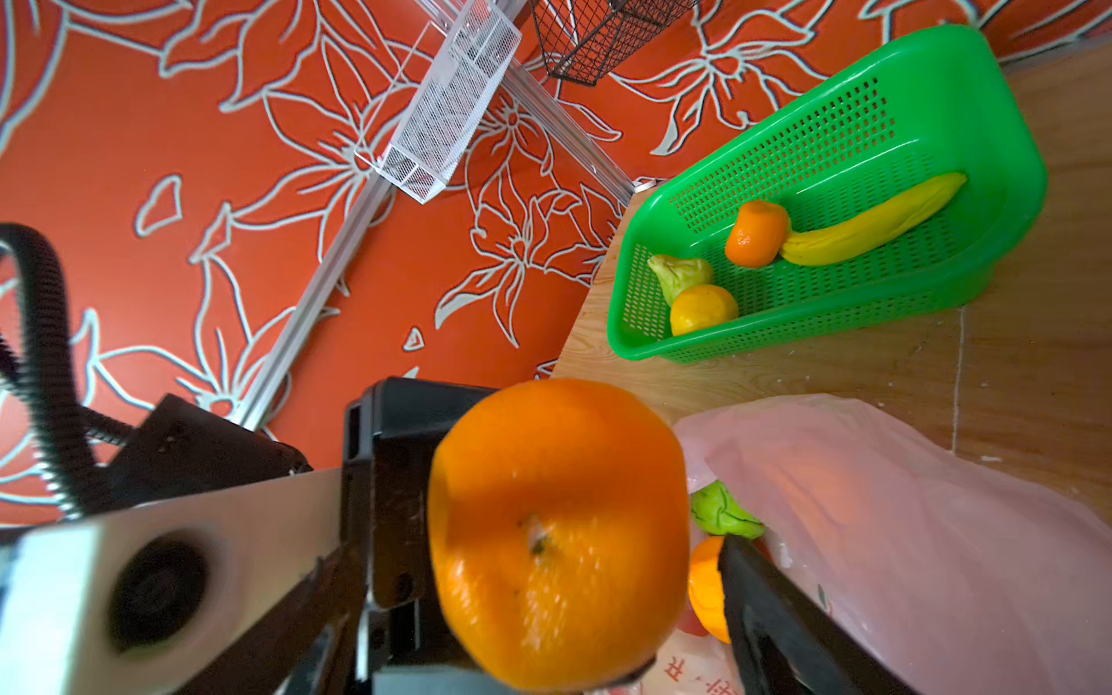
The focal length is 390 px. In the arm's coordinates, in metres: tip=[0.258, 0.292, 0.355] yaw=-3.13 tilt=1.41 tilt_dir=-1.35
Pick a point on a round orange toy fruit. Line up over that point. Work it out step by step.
Round orange toy fruit: at (559, 536)
Going straight down, the gripper lands at: (538, 558)
Offset right in the image ≈ 0.011 m
Offset up in the image ≈ 0.001 m
Image right, in the arm's axes = (cos(yaw), sin(yaw)) = (cos(-3.13), sin(-3.13)) = (-1.000, -0.012)
Image up, in the arm's axes = (-sin(yaw), cos(yaw)) = (0.012, -1.000)
Move = offset right × image right + offset up × image up = 0.011 × (-1.000, -0.012) + 0.001 × (0.012, -1.000) = (-0.011, -0.001) m
Target = tip + move = (0.258, 0.292) + (-0.011, -0.001) = (0.247, 0.291) m
Distance to move = √((-0.011)² + (-0.001)²) = 0.011 m
Lined up already (within 0.02 m)? 0.011 < 0.02, so yes
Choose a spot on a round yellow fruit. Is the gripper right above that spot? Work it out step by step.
Round yellow fruit: at (702, 307)
Going straight down, the gripper lands at: (538, 558)
Offset right in the image ≈ -0.012 m, after correcting for the viewing angle (in raw pixels, the point is right of the landing spot)
Offset up in the image ≈ 0.308 m
Image right, in the arm's axes = (cos(yaw), sin(yaw)) = (cos(-3.13), sin(-3.13)) = (-1.000, -0.012)
Image up, in the arm's axes = (-sin(yaw), cos(yaw)) = (0.012, -1.000)
Move = offset right × image right + offset up × image up = -0.012 × (-1.000, -0.012) + 0.308 × (0.012, -1.000) = (0.016, -0.308) m
Target = tip + move = (0.258, 0.292) + (0.016, -0.308) = (0.274, -0.016) m
Distance to move = √(0.016² + (-0.308)²) = 0.308 m
Lined up (within 0.02 m)? 0.308 ≥ 0.02, so no
